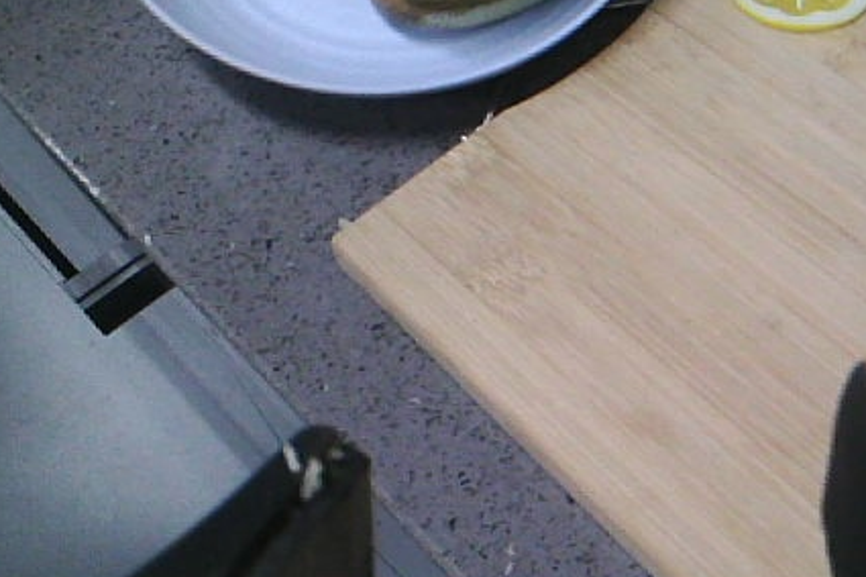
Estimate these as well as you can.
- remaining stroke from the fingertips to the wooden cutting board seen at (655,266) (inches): 7.8
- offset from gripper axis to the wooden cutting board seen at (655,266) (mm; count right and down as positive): +23, +57
